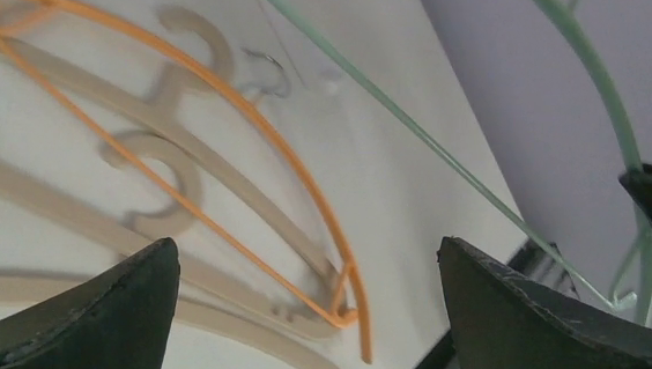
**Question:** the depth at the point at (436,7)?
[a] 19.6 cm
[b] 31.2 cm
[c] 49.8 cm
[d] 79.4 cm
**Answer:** [d]

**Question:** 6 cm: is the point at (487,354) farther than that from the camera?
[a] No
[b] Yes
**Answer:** [b]

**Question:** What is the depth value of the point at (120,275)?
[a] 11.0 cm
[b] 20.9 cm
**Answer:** [a]

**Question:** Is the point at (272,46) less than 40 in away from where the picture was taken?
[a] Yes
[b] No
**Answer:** [a]

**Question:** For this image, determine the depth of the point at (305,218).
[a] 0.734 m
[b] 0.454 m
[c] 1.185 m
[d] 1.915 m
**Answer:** [b]

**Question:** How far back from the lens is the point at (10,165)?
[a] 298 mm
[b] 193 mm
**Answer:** [a]

